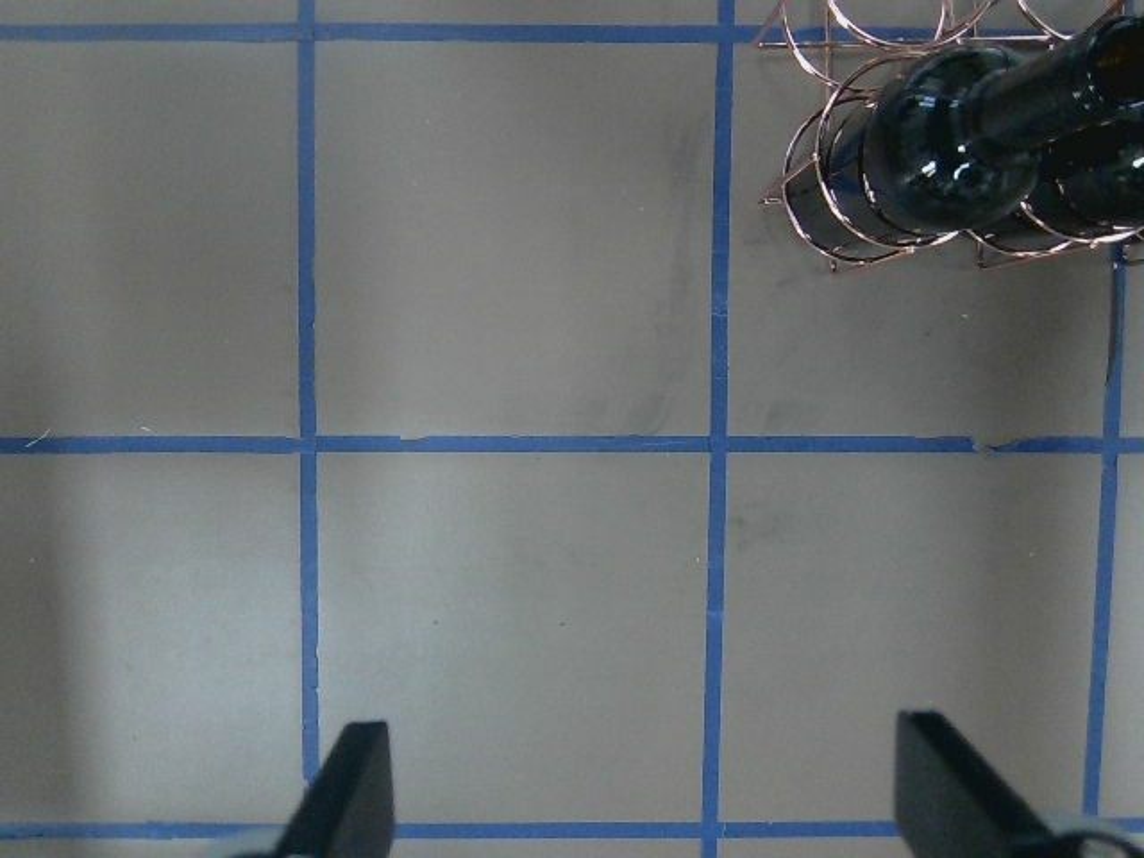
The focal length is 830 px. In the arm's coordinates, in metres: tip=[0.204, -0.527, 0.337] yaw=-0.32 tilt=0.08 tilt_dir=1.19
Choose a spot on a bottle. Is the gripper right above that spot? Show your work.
Bottle: at (939, 159)
Where the gripper would land: (596, 521)
Offset right in the picture ≈ 0.129 m
Offset up in the picture ≈ 0.158 m
Picture right, in the arm's axes = (cos(yaw), sin(yaw)) = (cos(-0.32), sin(-0.32)) = (0.949, -0.315)
Picture up, in the arm's axes = (-sin(yaw), cos(yaw)) = (0.315, 0.949)
Move = offset right * picture right + offset up * picture up = 0.129 * (0.949, -0.315) + 0.158 * (0.315, 0.949) = (0.172, 0.109) m
New position = tip + move = (0.204, -0.527) + (0.172, 0.109) = (0.376, -0.418) m
Distance to move = sqrt(0.172^2 + 0.109^2) = 0.204 m
Lined up (within 0.02 m)? 0.204 >= 0.02, so no
